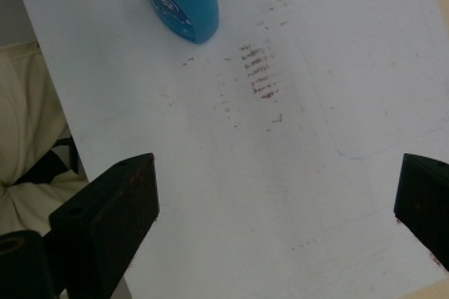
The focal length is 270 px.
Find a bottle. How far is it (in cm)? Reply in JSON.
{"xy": [188, 15], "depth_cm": 27.7}
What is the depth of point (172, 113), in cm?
33.8
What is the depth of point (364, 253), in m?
0.356
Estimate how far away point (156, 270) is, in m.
0.332
